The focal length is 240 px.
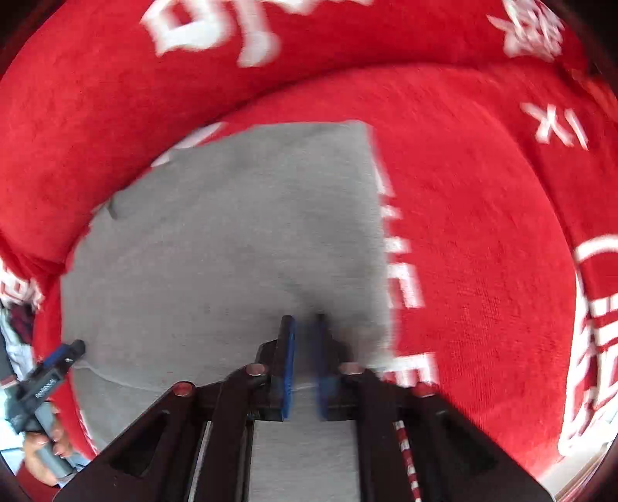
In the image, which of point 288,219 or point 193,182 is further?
point 193,182

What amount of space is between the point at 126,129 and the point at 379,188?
248mm

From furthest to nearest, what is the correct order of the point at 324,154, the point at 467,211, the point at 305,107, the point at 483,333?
the point at 305,107 → the point at 324,154 → the point at 467,211 → the point at 483,333

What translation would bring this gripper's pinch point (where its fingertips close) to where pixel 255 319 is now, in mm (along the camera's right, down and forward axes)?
(-29, -3, 5)

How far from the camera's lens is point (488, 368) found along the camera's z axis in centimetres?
9.1

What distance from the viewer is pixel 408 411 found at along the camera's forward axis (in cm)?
6.5

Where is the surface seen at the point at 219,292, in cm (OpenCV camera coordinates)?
(-5.4, 1.9, 14.7)

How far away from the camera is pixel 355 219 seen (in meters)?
0.13

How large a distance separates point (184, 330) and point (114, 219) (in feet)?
0.66

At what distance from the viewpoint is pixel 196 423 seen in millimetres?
61

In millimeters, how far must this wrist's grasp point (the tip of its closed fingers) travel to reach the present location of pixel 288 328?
23

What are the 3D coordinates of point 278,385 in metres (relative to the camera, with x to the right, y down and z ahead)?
(-0.009, 0.043, 0.075)

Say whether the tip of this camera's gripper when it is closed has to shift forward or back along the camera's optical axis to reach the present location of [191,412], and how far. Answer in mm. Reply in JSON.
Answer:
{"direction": "back", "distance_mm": 69}

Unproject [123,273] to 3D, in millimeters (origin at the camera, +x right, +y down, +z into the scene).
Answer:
(-181, 11, 187)

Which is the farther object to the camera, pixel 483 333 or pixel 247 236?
pixel 247 236

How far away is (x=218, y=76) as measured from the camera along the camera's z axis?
15.6cm

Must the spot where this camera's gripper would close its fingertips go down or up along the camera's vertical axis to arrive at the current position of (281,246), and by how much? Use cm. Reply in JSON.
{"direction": "up", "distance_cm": 4.6}

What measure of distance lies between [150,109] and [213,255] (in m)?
0.17

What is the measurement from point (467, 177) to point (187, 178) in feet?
0.74

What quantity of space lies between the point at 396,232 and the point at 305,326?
74 millimetres

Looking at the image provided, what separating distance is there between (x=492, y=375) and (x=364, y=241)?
11.0cm

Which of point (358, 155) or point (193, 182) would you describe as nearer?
point (358, 155)

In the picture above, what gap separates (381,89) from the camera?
16.1cm

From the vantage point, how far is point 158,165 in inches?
8.80

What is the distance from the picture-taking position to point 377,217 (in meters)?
0.13

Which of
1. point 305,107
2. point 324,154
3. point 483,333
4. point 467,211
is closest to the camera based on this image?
point 483,333

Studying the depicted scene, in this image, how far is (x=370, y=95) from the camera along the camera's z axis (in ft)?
0.53
